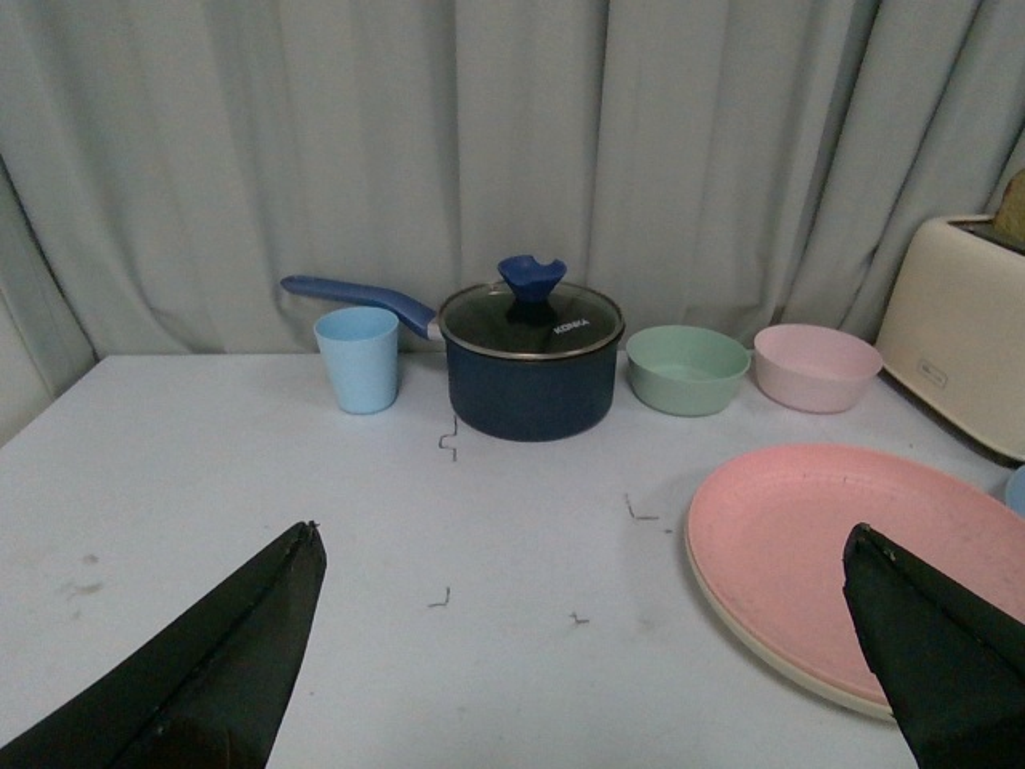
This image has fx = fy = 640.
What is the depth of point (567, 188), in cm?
60.3
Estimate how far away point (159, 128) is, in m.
0.552
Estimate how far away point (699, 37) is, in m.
0.522
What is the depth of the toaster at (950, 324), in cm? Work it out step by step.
True size ≈ 19.5 cm
Edge pixels: (950, 218), (950, 422)
Apparent size = 422 - 218 = 204 px
Depth = focal length × true size / apparent size = 640 × 19.5 / 204 = 61.2 cm
